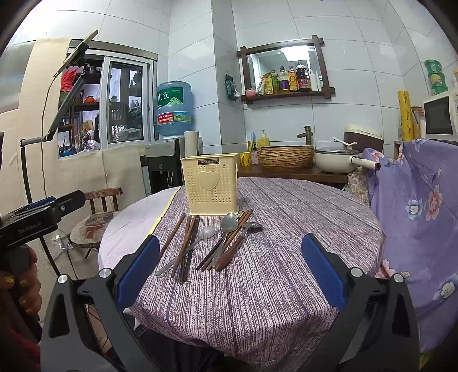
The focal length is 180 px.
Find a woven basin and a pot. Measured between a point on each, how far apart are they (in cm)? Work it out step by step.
Woven basin: pixel (285, 156), depth ≈ 94.9 cm
Pot: pixel (337, 162), depth ≈ 77.2 cm
Offset across the image ≈ 24.3 cm
Depth offset = 94.9 − 77.2 = 17.7 cm
Total distance = √(offset across the image² + depth offset²) = √(24.3² + 17.7²) = 30.1 cm
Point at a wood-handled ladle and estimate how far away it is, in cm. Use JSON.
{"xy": [235, 249], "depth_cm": 29.0}
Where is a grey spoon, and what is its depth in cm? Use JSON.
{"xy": [197, 239], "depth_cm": 33.6}
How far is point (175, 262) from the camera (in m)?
0.265
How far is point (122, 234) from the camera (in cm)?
35.2
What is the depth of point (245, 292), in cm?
19.5
